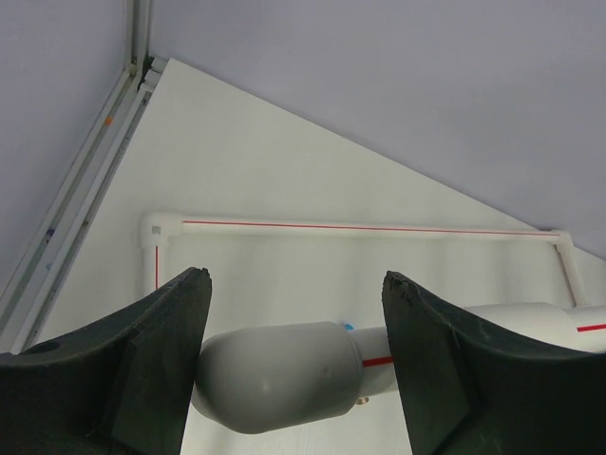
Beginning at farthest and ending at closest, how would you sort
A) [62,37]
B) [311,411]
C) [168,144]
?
[168,144], [62,37], [311,411]

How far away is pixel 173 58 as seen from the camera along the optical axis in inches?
23.67

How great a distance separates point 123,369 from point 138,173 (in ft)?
1.608

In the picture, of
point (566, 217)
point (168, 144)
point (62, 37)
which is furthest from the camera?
point (566, 217)

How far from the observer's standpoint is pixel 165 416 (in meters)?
0.100

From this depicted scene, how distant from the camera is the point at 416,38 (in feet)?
1.632

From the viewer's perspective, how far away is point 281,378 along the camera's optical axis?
0.374 feet

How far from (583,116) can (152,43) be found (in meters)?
0.673

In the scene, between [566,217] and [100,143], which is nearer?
[100,143]

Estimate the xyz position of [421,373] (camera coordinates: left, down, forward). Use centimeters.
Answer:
(-3.2, 4.0, 10.0)

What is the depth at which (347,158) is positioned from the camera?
0.684 meters

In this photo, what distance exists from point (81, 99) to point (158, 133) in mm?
104

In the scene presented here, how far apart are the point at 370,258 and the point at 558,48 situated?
0.388 metres

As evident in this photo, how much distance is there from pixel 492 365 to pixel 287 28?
21.63 inches

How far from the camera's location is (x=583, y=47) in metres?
0.466

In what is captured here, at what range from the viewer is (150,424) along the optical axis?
0.090m

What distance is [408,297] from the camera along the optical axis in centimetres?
11.2

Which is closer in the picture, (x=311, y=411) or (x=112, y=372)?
(x=112, y=372)

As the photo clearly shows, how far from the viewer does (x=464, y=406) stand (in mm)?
74

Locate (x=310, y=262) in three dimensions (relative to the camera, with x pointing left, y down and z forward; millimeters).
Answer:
(-11, 55, 583)

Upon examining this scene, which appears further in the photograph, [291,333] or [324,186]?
[324,186]

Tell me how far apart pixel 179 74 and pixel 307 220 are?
0.310 metres

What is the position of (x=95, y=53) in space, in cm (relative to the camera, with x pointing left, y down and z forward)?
(26.3, -22.0, 47.0)
